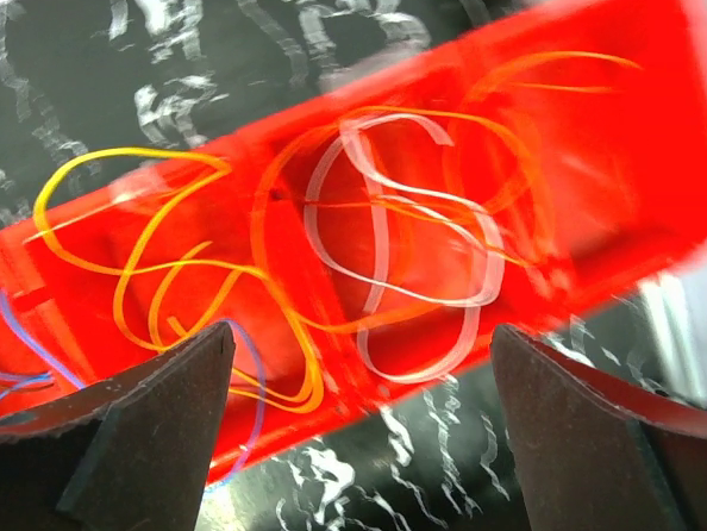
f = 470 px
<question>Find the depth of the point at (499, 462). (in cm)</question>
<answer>34 cm from the camera.</answer>
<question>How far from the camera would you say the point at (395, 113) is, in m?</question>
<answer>Somewhere near 0.30 m.</answer>
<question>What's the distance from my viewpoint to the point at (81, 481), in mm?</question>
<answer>Estimated at 70 mm.</answer>
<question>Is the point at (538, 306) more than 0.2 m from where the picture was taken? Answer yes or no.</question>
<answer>yes</answer>
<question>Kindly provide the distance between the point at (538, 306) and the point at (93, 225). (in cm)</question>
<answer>Around 24 cm, point to point.</answer>
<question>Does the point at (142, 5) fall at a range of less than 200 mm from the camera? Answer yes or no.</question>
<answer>no</answer>
